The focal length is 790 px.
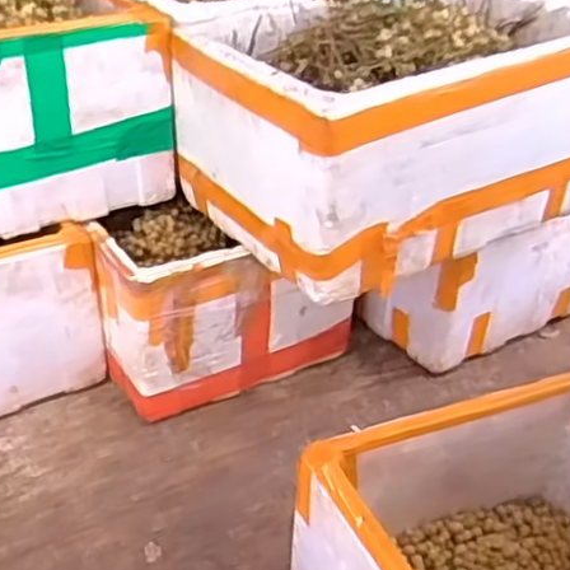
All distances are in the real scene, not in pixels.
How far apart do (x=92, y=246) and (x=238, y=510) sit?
47.6 cm

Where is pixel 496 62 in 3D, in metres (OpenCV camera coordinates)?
(0.280, -0.290, 1.106)

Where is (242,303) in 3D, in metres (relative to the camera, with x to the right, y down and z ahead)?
(-0.070, 0.033, 1.291)

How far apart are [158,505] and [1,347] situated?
1.164 feet

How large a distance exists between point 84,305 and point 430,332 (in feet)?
1.972

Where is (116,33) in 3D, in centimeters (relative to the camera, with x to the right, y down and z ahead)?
(-24.5, -35.7, 118.9)

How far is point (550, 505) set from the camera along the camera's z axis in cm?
109.2

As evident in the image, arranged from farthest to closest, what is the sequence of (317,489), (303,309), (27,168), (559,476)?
1. (303,309)
2. (27,168)
3. (559,476)
4. (317,489)

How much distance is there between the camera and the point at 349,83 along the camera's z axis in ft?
3.693

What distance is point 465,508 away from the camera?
3.499 feet

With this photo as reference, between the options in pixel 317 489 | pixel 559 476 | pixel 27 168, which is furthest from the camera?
pixel 27 168

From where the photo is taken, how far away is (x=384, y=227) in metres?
1.095

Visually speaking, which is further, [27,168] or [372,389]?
[372,389]

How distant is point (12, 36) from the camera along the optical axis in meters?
1.117

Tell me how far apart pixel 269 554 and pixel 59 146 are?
68.0 cm

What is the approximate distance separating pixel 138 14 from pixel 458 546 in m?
0.926

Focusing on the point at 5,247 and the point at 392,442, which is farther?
the point at 5,247

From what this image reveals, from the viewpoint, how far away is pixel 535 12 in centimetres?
135.1

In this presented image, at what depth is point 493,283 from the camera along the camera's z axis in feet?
4.576

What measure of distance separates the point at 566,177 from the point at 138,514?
33.32 inches

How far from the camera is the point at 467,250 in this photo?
1248mm

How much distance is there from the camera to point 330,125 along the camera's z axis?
0.983 metres
